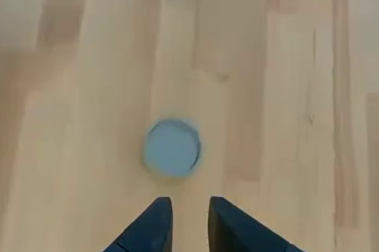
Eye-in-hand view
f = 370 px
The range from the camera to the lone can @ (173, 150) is 40.0 cm.
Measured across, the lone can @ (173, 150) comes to 6.4 cm.
